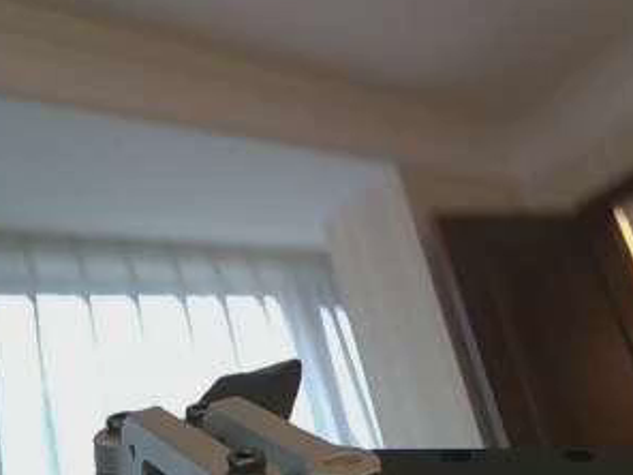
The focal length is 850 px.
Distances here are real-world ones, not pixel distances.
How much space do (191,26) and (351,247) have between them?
3.122 ft

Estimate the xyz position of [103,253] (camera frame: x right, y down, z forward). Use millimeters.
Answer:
(-688, 46, 2940)

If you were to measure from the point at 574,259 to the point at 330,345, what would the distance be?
1.015 meters

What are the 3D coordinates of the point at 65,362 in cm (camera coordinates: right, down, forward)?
(-73.9, 36.9, 270.9)

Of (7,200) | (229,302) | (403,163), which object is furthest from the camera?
(229,302)

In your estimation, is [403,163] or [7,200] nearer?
[7,200]

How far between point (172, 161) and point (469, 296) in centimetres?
92.7

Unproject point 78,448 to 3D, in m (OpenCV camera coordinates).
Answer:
(-0.677, 0.606, 2.629)

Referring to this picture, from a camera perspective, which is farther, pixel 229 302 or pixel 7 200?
pixel 229 302

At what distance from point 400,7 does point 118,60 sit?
765 millimetres

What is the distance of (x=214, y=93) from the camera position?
7.697 ft

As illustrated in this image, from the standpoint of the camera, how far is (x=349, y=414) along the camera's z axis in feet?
10.437

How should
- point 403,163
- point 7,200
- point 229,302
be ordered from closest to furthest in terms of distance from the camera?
point 7,200 < point 403,163 < point 229,302

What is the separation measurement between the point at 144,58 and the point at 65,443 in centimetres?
115.1

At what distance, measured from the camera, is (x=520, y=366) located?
95.96 inches

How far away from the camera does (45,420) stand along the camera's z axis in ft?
8.512

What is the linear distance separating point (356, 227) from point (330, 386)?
68.5 cm

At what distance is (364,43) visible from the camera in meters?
2.479

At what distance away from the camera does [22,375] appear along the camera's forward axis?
261.5 centimetres

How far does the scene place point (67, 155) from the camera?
2.277m

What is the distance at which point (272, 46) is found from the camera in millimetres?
2404

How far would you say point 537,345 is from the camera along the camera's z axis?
2.517 meters
